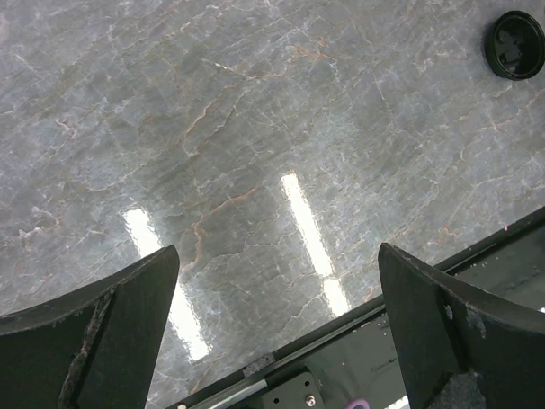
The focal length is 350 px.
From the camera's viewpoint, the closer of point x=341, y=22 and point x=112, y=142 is point x=112, y=142.
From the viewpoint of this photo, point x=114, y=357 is 9 centimetres away.
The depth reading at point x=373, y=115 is 43 centimetres.
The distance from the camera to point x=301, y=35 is 40 centimetres.
